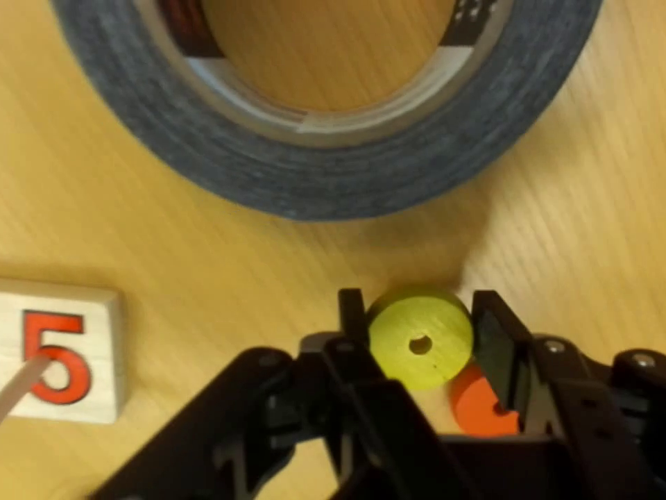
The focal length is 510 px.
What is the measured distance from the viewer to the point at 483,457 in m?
0.091

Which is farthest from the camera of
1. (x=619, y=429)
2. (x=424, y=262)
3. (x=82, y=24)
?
(x=424, y=262)

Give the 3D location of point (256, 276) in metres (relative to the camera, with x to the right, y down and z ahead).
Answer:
(-0.028, 0.010, 0.187)

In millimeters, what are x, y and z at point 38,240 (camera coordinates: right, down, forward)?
(-106, -3, 183)

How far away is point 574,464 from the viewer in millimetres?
82

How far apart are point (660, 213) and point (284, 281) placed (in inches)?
5.28

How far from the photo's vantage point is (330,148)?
122 millimetres

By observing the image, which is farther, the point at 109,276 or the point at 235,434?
the point at 109,276

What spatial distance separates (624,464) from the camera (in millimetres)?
80

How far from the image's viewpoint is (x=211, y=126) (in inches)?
4.73

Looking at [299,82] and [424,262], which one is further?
[424,262]

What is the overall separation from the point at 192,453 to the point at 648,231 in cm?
16.9

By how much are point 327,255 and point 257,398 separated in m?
0.086

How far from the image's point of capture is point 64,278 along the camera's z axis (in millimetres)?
188

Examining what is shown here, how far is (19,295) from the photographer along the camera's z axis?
0.178 metres

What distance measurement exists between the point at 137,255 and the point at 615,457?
15.9 cm

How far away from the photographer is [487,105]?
11.9 centimetres

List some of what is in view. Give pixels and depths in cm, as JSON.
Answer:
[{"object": "orange disc", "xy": [479, 410], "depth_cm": 19.6}, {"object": "black tape roll", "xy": [311, 184], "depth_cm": 12.6}, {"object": "numbered peg board", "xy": [104, 332], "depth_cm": 18.4}, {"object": "yellow disc", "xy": [418, 365], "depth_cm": 16.8}]
